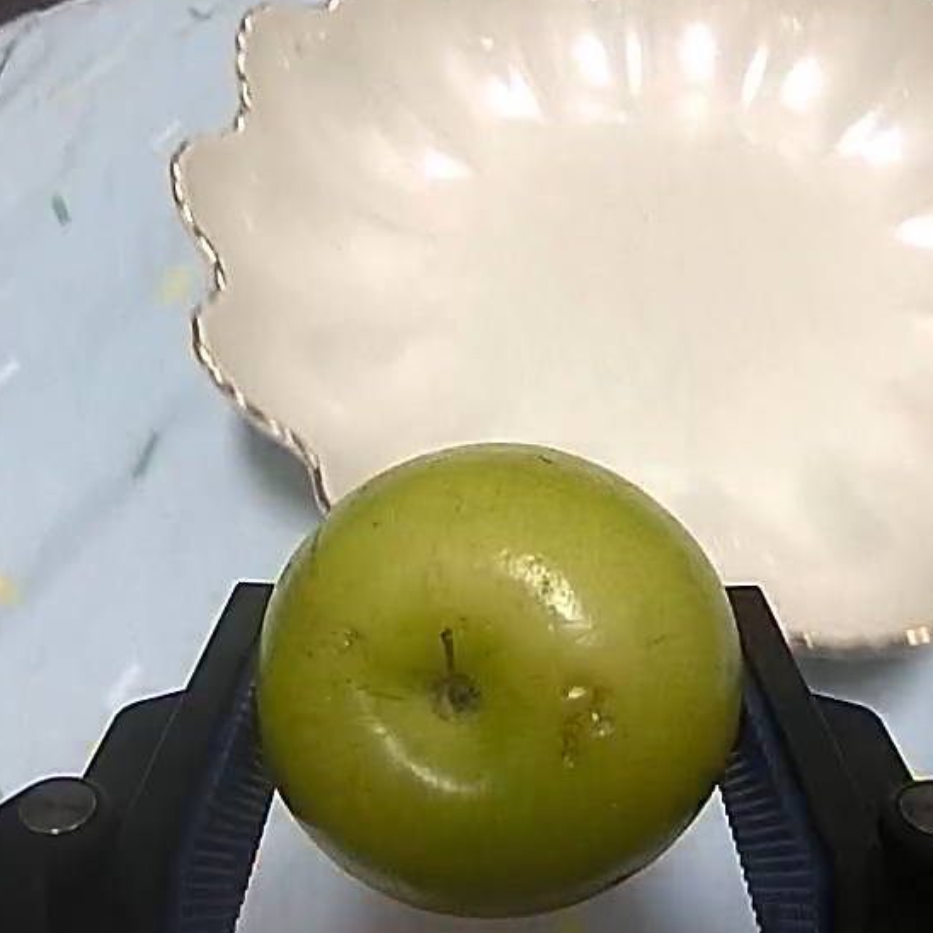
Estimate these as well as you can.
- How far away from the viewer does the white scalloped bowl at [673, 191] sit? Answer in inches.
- Estimated at 14.0 inches.
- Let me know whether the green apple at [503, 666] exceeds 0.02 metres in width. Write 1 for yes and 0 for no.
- 1
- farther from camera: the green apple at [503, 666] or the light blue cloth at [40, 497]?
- Looks like the light blue cloth.
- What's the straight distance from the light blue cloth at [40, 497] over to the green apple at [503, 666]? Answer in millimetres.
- I get 249 millimetres.
